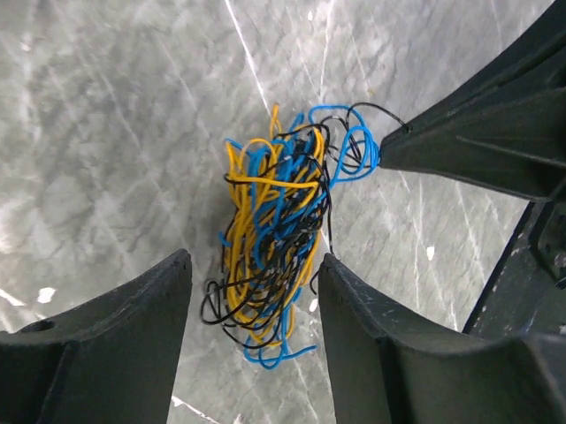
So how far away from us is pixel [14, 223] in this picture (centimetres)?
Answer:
approximately 15.5 centimetres
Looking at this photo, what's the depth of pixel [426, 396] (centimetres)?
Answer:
approximately 5.3 centimetres
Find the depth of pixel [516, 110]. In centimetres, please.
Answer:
approximately 15.8 centimetres
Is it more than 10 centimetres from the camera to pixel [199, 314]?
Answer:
yes
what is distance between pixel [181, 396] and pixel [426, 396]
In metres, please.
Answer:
approximately 0.173 metres
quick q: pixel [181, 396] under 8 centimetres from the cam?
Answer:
no
